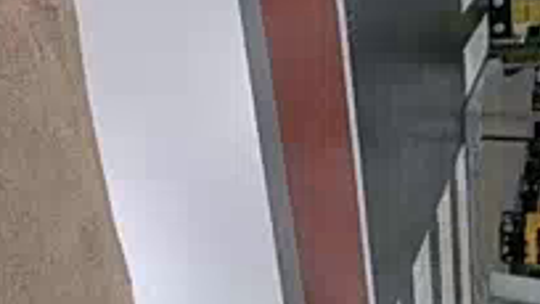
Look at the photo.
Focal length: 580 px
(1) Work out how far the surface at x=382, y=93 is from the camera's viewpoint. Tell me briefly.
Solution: It's roughly 12 feet from the lens.
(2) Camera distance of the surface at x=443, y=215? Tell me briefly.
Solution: Close to 19 feet.
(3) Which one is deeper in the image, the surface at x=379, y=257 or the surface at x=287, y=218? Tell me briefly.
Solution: The surface at x=379, y=257 lies farther out.
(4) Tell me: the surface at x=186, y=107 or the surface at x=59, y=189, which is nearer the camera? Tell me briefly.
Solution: Looks like the surface at x=59, y=189.
